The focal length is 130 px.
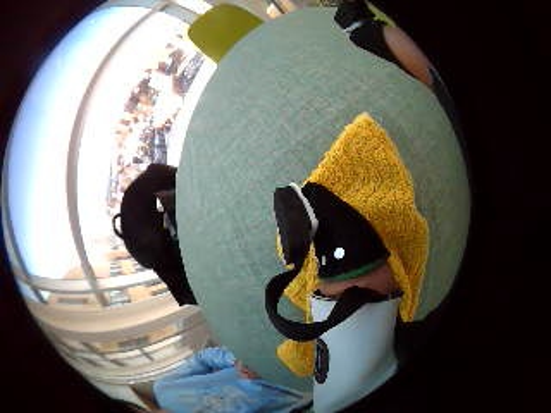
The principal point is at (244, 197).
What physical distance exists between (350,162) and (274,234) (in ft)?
0.314

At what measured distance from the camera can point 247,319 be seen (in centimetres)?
16.1

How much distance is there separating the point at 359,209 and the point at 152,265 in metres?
0.622

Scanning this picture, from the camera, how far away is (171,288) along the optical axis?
1.382 feet

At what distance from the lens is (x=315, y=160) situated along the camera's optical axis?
105 millimetres

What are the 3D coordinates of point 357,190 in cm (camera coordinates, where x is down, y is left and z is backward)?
(-0.5, -7.8, -7.4)

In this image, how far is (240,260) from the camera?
0.539ft

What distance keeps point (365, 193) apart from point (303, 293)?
10.5 cm

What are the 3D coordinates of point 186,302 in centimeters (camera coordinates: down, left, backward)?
(43.3, 23.7, -43.0)

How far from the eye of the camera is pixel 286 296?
0.401ft

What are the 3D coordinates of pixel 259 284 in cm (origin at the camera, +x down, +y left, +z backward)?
(10.9, -1.8, -14.6)

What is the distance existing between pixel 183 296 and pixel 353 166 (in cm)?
64.2

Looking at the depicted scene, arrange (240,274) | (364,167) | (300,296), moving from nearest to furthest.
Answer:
(364,167) < (300,296) < (240,274)

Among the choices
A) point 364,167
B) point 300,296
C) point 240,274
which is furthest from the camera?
point 240,274

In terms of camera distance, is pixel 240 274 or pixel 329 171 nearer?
pixel 329 171

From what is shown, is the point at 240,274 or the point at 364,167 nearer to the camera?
the point at 364,167

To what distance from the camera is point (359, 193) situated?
74 millimetres

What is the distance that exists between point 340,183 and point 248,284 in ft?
0.522

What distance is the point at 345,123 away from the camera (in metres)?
0.084

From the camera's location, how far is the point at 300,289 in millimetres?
107

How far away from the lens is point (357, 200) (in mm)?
74
